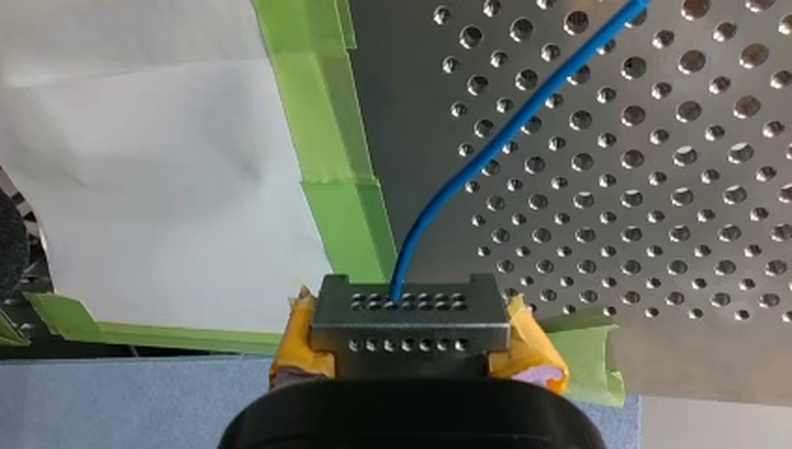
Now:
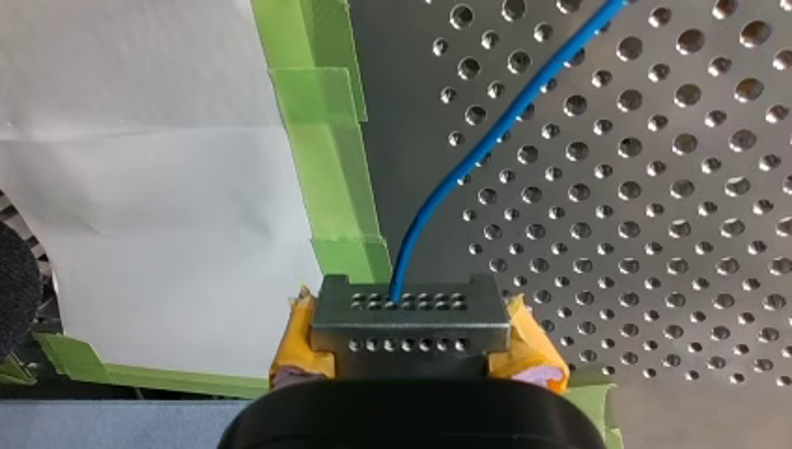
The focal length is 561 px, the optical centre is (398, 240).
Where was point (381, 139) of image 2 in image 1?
[372, 69]
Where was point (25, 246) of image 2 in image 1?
[9, 201]
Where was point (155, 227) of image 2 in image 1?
[141, 175]
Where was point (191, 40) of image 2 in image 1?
out of view
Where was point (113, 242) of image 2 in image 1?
[98, 193]
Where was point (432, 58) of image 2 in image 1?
out of view
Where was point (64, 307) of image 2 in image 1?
[54, 267]
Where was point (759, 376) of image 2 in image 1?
[764, 313]
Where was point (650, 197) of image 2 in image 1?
[655, 122]
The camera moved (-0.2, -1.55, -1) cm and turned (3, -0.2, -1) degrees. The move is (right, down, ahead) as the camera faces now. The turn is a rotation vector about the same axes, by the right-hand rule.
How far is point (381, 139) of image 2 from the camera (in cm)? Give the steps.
Match in image 1: (372, 69)
Lens distortion: small
With the camera's turn undone = (372, 69) rotated by (-3, 0.2, 1) degrees = (377, 100)
Disparity in y = 100 - 139 = -39 px
Pixels from centre = 100 - 240 = -140 px
Depth = (focal length * move down - pixels from centre * move ahead) / disparity = (561 * (-1.55) - (-140) * (-1)) / (-39) = (-869.55 - 140) / (-39) = -1009.55 / (-39) = 25.9 cm
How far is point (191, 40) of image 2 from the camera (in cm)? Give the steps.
Match in image 1: out of view, so can't triangulate
Depth by eye ~ 26.3 cm
